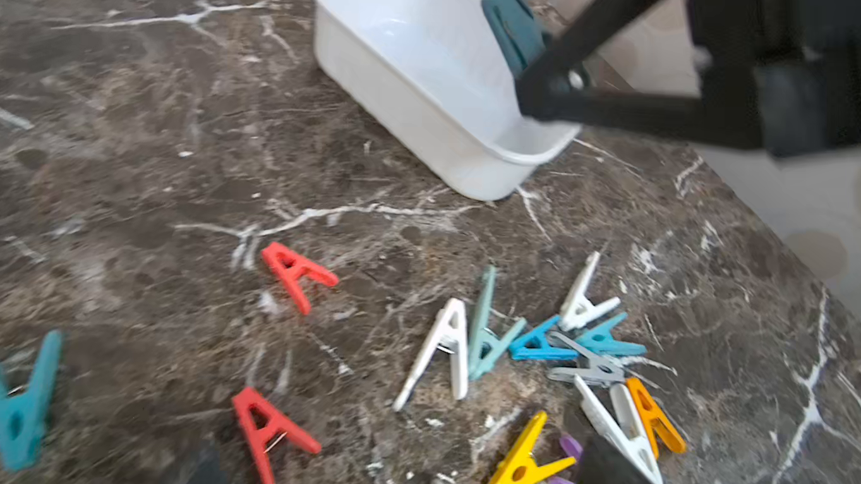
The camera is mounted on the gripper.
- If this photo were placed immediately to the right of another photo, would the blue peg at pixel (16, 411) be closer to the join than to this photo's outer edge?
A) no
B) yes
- B
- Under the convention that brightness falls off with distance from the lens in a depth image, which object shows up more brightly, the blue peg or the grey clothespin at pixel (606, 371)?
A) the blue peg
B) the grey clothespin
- A
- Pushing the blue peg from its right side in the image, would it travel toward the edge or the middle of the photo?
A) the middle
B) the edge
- B
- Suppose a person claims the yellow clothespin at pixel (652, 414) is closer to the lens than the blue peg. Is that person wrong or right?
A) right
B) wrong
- B
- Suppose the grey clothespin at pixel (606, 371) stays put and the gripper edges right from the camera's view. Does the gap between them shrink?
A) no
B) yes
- B
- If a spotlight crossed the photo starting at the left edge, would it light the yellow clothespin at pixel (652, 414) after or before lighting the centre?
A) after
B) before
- A
